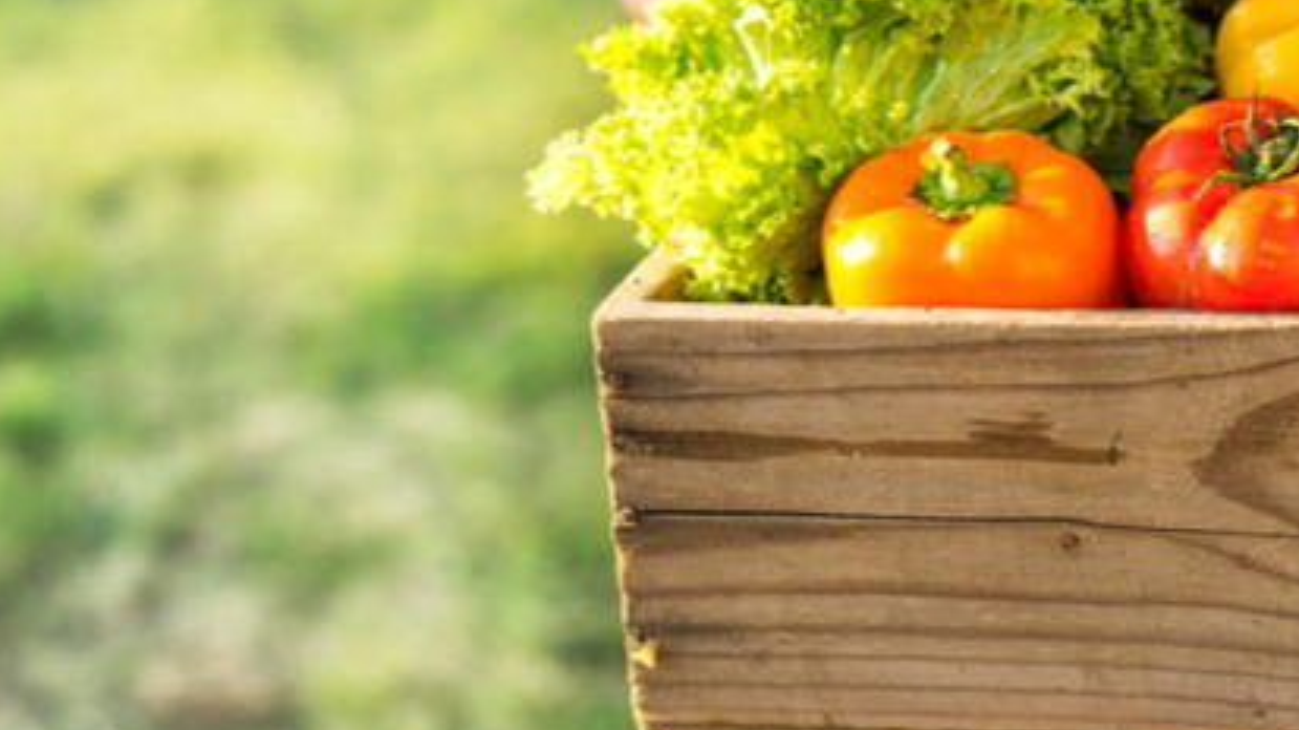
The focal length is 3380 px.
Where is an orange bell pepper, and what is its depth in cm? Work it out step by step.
Position in the image: (973, 228)
Opposite edges: (825, 228), (1118, 228)
Apparent span = 1118 - 825 = 293 px
True span ≈ 7.8 cm
Distance = focal length * true span / apparent span = 3380 * 7.8 / 293 = 90.0 cm
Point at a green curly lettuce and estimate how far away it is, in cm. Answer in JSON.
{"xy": [863, 83], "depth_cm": 95.2}
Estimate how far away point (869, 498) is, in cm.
88.1
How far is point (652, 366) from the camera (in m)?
0.878
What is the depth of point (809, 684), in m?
0.905
